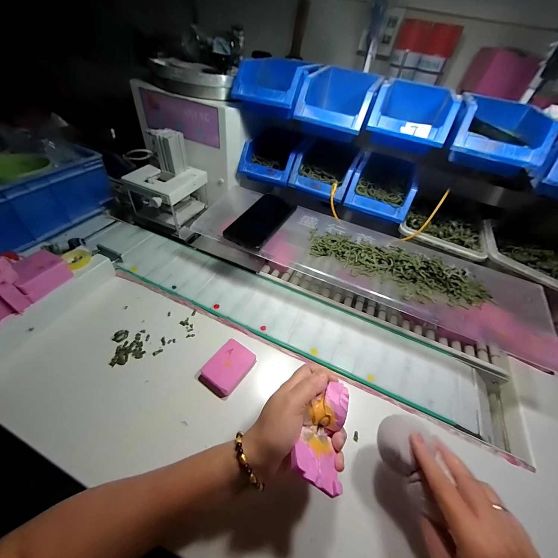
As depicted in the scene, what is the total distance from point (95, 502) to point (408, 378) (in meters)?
0.414

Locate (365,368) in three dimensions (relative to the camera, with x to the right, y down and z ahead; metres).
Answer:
(0.140, 0.145, 0.405)

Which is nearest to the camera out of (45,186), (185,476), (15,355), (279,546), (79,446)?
(185,476)

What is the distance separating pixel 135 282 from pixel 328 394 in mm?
402

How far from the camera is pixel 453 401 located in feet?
1.259

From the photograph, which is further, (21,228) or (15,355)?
(21,228)

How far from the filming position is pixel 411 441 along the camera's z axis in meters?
0.267

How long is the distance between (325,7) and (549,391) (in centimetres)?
98.6

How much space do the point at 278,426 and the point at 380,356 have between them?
0.245m

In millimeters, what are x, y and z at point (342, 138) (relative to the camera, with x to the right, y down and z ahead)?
(145, -319, 567)

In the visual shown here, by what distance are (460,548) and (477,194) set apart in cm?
61.3

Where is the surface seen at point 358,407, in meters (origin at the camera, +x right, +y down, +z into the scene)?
(0.117, 0.190, 0.368)

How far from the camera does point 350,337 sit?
438mm

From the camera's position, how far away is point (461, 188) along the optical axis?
56.7cm

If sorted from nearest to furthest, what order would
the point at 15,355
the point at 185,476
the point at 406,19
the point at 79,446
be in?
1. the point at 185,476
2. the point at 79,446
3. the point at 15,355
4. the point at 406,19

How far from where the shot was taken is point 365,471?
319mm

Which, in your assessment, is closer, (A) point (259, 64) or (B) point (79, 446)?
(B) point (79, 446)

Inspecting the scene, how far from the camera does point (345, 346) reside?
0.426 metres

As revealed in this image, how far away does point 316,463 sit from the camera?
23.9 cm

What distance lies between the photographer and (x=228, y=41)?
491 mm

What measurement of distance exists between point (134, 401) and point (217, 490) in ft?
0.613

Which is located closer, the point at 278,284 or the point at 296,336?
the point at 296,336

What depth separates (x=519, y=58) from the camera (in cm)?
51.1
